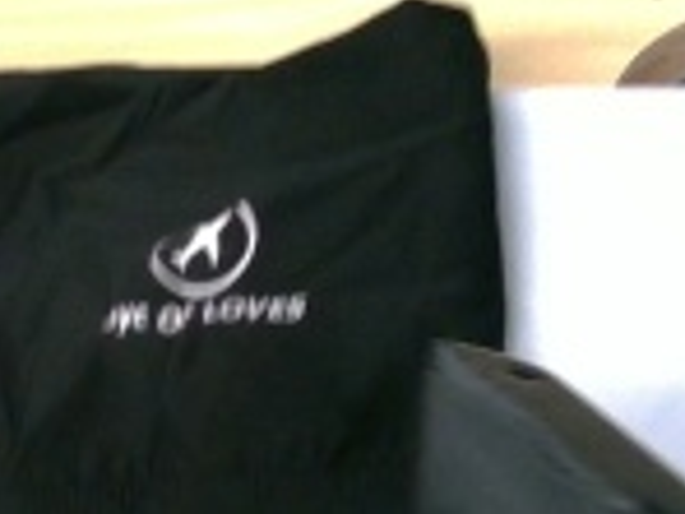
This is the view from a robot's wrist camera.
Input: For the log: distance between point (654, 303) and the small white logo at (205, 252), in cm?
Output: Approx. 8.4 cm.
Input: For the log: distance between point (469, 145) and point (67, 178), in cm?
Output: Approx. 10.1 cm.
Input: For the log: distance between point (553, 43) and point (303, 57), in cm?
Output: Approx. 5.8 cm.
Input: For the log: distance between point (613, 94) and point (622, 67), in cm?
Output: Approx. 3.5 cm.
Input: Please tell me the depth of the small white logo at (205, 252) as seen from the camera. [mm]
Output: Approx. 213 mm.
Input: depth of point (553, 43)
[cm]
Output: Approx. 25.6 cm.
